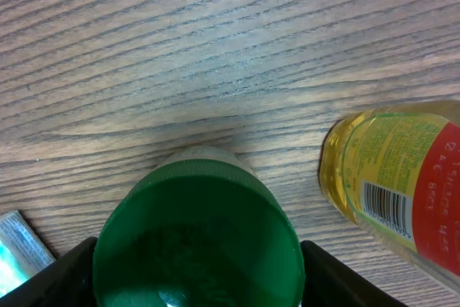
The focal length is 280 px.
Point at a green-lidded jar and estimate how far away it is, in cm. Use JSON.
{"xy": [198, 248], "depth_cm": 7.5}
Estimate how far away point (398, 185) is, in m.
0.098
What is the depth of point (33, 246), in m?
0.160
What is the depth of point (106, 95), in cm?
16.1
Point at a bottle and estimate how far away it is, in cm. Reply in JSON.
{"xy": [401, 169], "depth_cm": 9.8}
